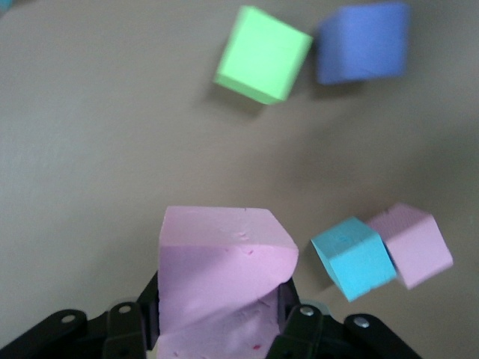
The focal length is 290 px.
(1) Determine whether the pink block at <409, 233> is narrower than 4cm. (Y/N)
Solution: N.
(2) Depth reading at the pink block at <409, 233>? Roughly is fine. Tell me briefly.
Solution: I'd say 31cm.
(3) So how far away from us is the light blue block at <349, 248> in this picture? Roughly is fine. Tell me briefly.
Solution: Estimated at 31cm.
